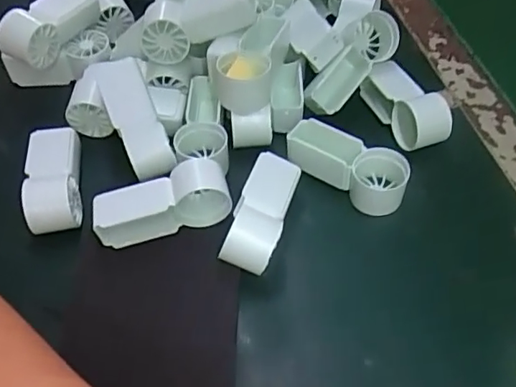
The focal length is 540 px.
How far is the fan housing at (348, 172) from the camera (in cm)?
40.6
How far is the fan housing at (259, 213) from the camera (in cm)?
37.8
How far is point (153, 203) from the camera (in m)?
0.362
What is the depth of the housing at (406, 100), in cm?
44.2
